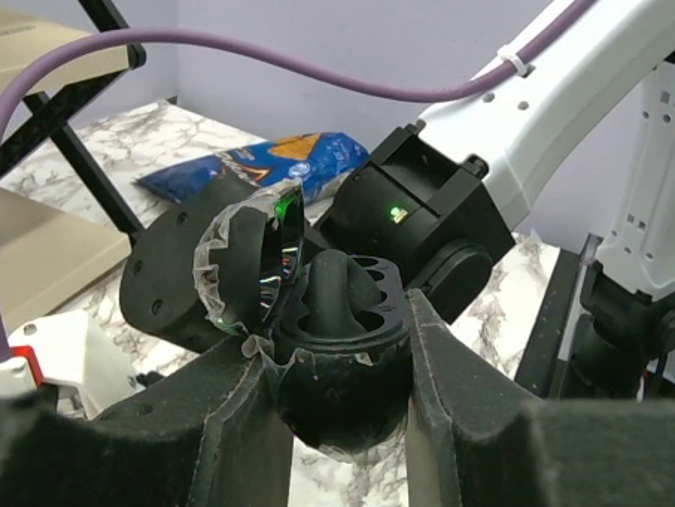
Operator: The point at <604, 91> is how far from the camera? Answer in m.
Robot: About 0.284 m
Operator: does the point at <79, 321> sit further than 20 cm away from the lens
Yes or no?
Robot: Yes
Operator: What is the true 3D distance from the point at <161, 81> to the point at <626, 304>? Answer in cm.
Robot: About 84.1 cm
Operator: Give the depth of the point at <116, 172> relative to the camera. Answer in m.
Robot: About 0.793 m
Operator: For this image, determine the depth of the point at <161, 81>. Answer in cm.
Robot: About 101.8 cm
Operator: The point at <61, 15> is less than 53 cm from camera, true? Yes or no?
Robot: No
